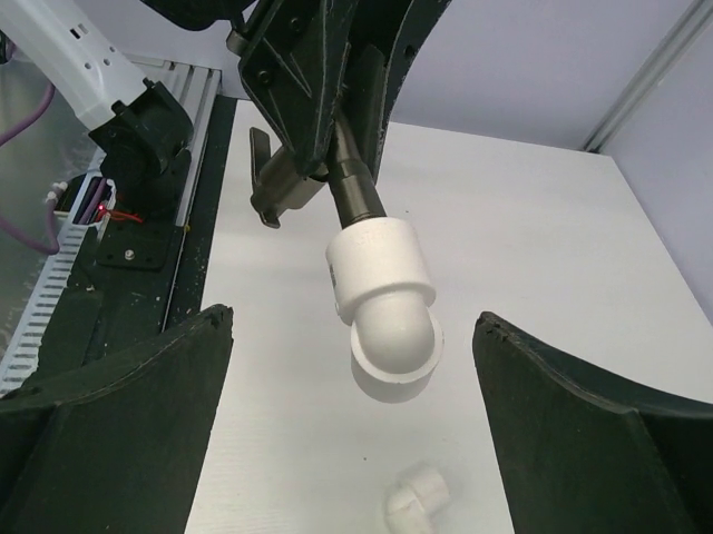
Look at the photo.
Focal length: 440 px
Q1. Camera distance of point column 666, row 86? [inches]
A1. 28.5

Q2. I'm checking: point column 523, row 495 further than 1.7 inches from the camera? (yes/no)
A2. Yes

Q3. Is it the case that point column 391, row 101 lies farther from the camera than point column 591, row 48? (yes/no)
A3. No

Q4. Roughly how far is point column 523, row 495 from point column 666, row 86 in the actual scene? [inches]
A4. 33.9

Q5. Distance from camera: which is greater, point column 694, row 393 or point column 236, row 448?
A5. point column 694, row 393

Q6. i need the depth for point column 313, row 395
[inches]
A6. 17.3

